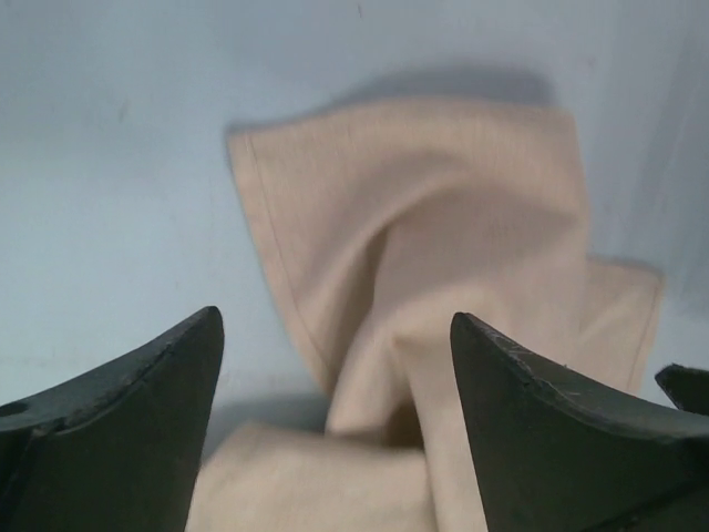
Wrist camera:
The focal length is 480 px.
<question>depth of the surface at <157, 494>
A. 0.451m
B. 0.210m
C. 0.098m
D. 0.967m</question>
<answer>C</answer>
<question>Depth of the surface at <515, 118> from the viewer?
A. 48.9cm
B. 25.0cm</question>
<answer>B</answer>
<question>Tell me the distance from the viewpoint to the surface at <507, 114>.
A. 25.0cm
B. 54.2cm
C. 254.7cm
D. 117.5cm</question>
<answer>A</answer>
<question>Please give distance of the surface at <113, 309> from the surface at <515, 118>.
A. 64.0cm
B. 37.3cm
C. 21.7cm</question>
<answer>C</answer>
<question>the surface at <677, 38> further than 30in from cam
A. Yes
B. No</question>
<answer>B</answer>
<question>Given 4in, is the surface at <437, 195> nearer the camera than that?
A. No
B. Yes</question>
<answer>A</answer>
